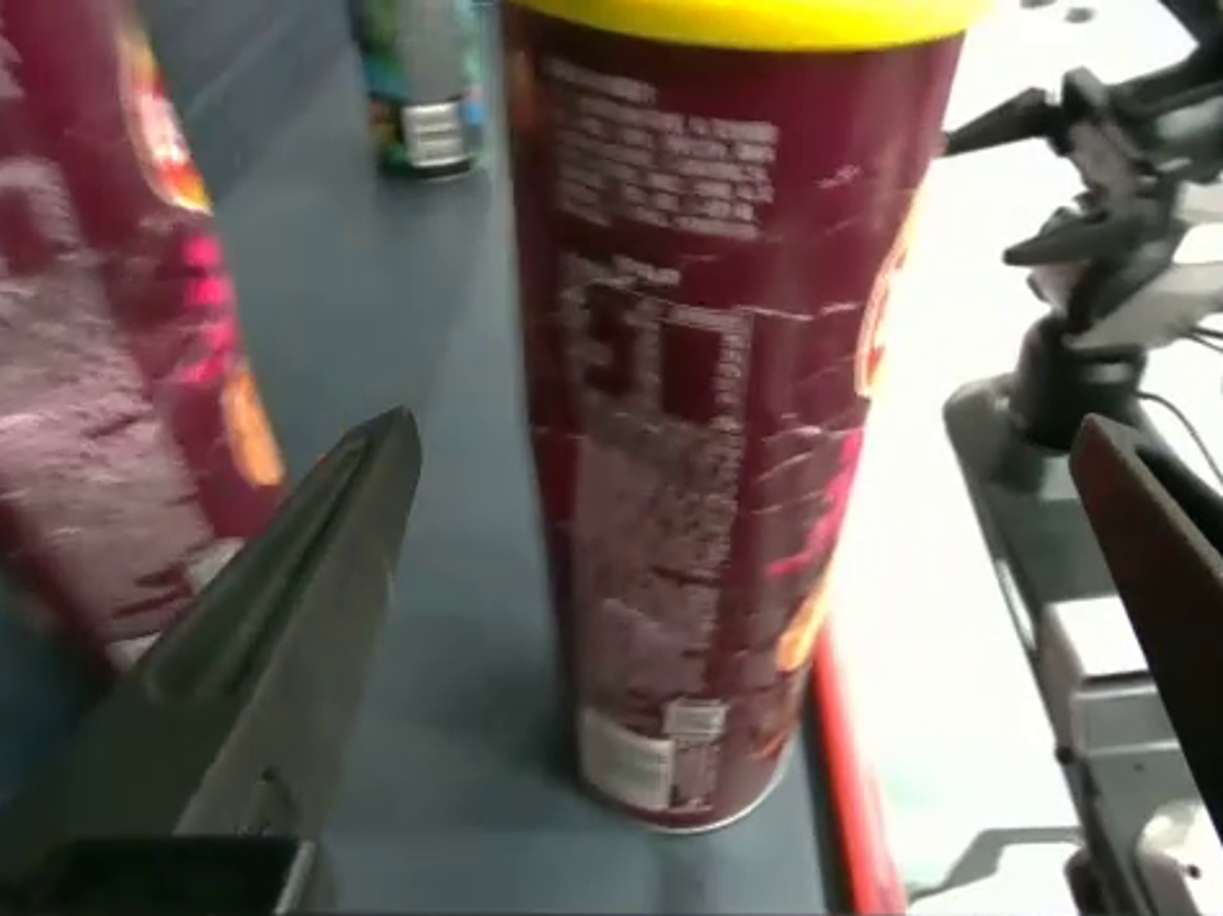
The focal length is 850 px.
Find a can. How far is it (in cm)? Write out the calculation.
Pixel: (416, 42)
Edges: (367, 91), (480, 82)
Size in pixels = √((480 − 367)² + (91 − 82)²) = 113 px
Physical size ≈ 6.3 cm
Distance = focal length × physical size / size in pixels = 850 × 6.3 / 113 = 47.4 cm
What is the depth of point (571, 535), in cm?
16.8
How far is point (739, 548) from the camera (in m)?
0.151
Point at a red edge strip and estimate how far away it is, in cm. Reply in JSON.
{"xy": [857, 814], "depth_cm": 24.1}
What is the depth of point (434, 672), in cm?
26.4
